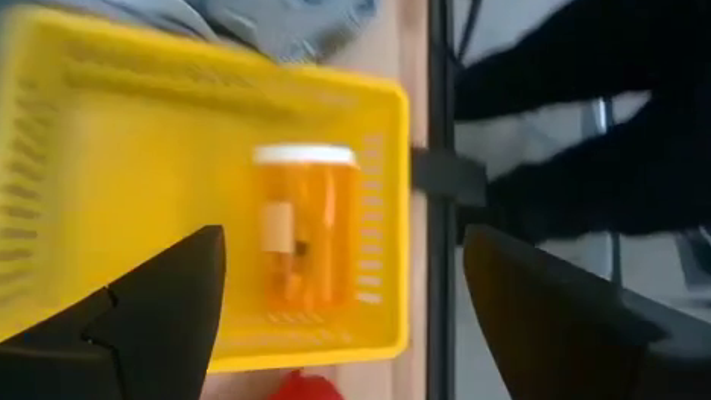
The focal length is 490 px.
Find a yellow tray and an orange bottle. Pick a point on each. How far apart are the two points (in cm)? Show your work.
Yellow tray: at (78, 128), depth ≈ 20.5 cm
Orange bottle: at (301, 231), depth ≈ 21.1 cm
Gap across the image ≈ 10.3 cm
Depth gap = 21.1 − 20.5 = 0.6 cm
Distance = √(gap across the image² + depth gap²) = √(10.3² + 0.6²) = 10.3 cm
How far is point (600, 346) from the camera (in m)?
0.065
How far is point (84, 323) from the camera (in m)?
0.063
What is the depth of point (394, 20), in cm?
29.5
